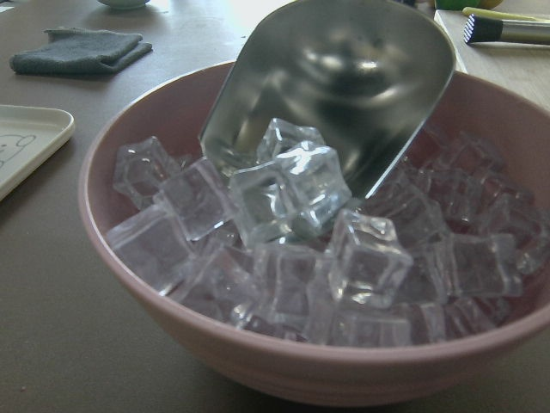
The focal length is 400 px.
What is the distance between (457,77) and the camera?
0.699 ft

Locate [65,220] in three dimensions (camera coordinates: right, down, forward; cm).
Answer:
(-14.3, 0.8, 27.3)

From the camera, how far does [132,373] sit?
190 millimetres

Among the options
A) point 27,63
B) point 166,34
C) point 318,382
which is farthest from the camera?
point 166,34

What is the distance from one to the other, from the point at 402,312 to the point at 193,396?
10.3cm

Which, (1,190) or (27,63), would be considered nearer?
(1,190)

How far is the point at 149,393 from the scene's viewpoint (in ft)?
0.600

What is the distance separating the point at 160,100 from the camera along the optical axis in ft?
0.668

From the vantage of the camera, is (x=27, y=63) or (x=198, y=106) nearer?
(x=198, y=106)

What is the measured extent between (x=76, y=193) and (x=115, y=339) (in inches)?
5.37

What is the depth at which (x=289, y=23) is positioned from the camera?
0.684 ft

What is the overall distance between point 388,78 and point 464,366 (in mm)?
146

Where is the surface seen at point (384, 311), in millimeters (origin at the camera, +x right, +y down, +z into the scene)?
(39, 37, 143)

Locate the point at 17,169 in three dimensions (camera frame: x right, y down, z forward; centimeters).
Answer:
(-19.3, -3.0, 29.8)

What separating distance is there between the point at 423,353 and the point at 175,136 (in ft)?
0.551

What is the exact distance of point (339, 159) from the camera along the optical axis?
20.1 cm

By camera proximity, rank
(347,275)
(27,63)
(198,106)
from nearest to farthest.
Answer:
(347,275) → (198,106) → (27,63)

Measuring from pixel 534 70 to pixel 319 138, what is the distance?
352mm

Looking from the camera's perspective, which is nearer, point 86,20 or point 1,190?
point 1,190

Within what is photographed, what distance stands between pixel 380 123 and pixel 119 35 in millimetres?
461

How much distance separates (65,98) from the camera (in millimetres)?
416

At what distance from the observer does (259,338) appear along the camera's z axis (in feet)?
0.328

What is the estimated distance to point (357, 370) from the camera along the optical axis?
9.8 cm
